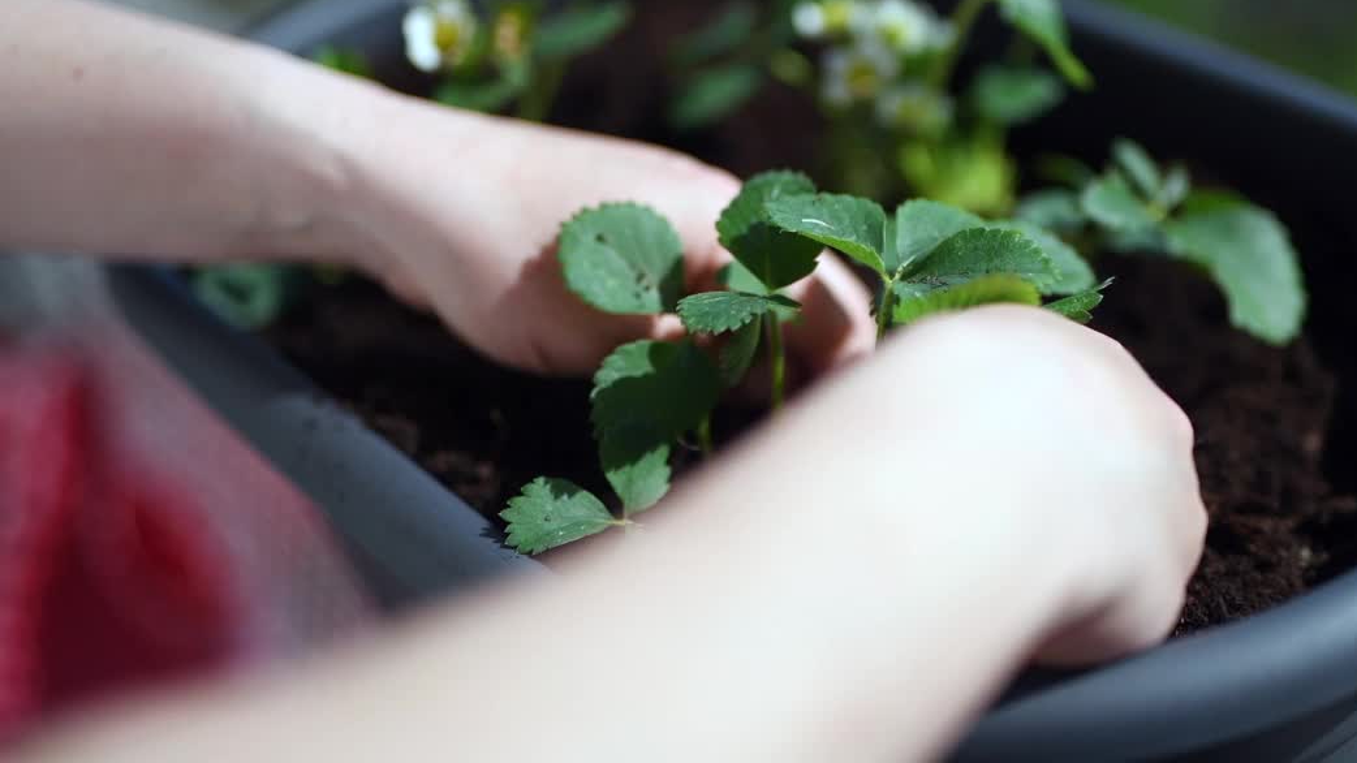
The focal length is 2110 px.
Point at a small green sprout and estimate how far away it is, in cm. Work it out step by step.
Location: (757, 311)
Opposite edges: (502, 517), (1047, 231)
Apparent size = sqrt((1047 - 502)**2 + (517 - 231)**2) = 615 px
Actual size ~ 15.5 cm
Depth = focal length * actual size / apparent size = 2110 * 15.5 / 615 = 53.2 cm
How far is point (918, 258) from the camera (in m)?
0.517
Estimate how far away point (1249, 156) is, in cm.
67.9
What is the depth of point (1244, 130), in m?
0.677
